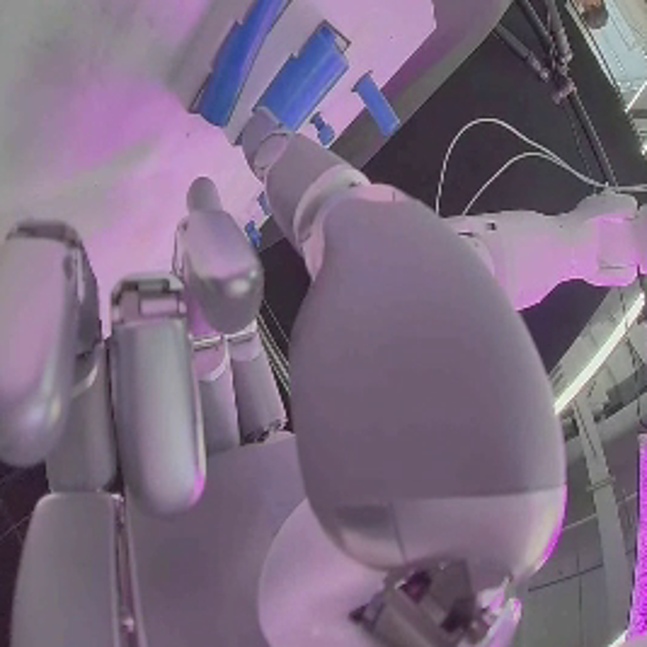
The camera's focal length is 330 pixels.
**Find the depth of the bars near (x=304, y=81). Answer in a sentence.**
Judging by eye, the bars near (x=304, y=81) are 5.0 inches from the camera.

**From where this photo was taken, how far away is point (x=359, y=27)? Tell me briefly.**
The camera depth at point (x=359, y=27) is 6.7 inches.

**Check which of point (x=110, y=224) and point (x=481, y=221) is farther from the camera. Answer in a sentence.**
Between point (x=110, y=224) and point (x=481, y=221), the greater distance from the camera belongs to point (x=481, y=221).

